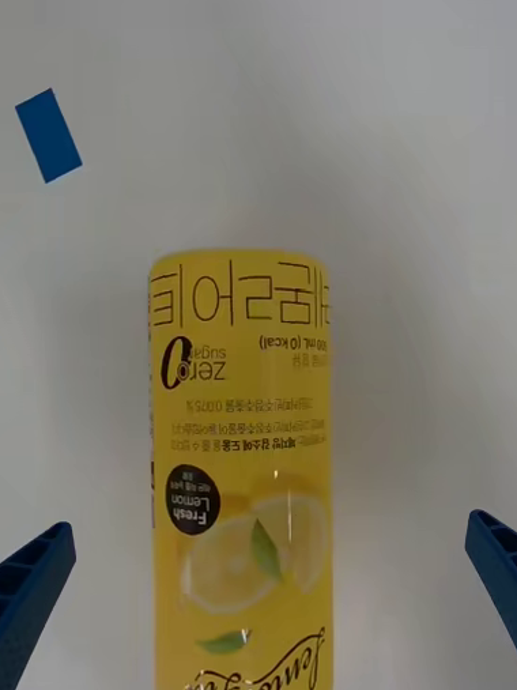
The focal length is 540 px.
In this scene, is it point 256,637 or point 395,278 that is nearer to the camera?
point 256,637

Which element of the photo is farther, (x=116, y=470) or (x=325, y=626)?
(x=116, y=470)

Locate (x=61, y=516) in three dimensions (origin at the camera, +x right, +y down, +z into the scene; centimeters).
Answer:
(-8.6, 7.5, 23.0)

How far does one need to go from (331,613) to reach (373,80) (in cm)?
20.6

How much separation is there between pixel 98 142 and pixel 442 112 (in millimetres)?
145

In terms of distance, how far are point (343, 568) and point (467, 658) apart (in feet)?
0.20

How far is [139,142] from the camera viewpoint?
23.5 cm

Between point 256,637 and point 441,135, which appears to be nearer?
point 256,637

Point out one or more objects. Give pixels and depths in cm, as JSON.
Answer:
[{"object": "bottle", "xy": [238, 513], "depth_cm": 15.8}]

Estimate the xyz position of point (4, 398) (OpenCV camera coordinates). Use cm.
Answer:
(-11.2, 2.4, 23.7)

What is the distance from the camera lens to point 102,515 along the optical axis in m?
0.23

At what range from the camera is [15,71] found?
0.24 m

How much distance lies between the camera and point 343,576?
0.698ft

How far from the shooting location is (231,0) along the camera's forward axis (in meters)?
0.23

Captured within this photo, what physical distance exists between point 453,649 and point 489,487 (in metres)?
0.07

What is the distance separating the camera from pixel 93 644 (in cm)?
22.5

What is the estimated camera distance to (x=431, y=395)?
0.698 feet

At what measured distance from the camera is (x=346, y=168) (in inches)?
8.78
